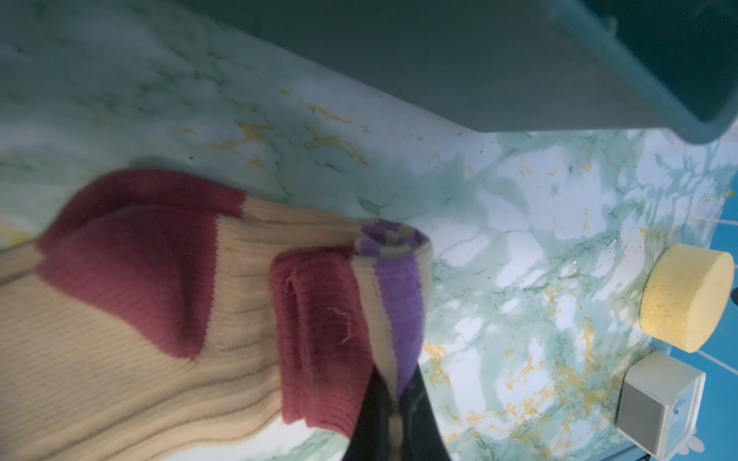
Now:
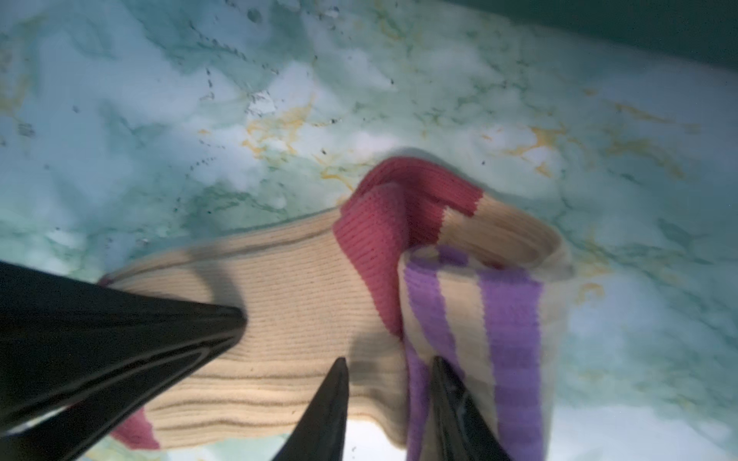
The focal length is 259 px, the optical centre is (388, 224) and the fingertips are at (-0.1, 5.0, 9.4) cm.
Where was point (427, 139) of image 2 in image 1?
[104, 130]
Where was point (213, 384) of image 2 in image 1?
out of view
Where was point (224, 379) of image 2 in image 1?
out of view
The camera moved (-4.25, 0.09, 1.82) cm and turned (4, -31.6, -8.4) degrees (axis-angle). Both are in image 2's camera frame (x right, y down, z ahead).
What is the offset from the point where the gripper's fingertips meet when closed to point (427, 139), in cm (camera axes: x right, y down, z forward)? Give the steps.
Match in image 1: (104, 130)
Lens distortion: small
With the camera's turn undone = (104, 130) rotated by (-4, 31.6, 8.4) degrees = (325, 155)
Disparity in x = 325 - 427 = -102 px
Pixels from centre = 325 - 388 = -63 px
Depth = (focal length * move right - pixels from centre * move ahead) / disparity = (259 * (-4.25) - (-63) * 1.82) / (-102) = (-1100.75 - (-114.66)) / (-102) = -986.09 / (-102) = 9.7 cm
Right of the camera ≈ 1.5 cm
Down from the camera ≈ -3.0 cm
Offset = (right, down, depth) - fingertips = (1.5, -3.0, 9.7) - (-0.1, 5.0, 9.4) = (1.6, -8.0, 0.3) cm
Between the fingers? no
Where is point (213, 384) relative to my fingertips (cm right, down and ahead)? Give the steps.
Match in image 1: out of view, so can't triangulate
Depth ≈ 11.5 cm
Right of the camera ≈ -7.8 cm
Down from the camera ≈ 6.7 cm
Offset = (right, down, depth) - fingertips = (-7.8, 6.7, 11.5) - (-0.1, 5.0, 9.4) = (-7.7, 1.7, 2.1) cm
Between the fingers? no
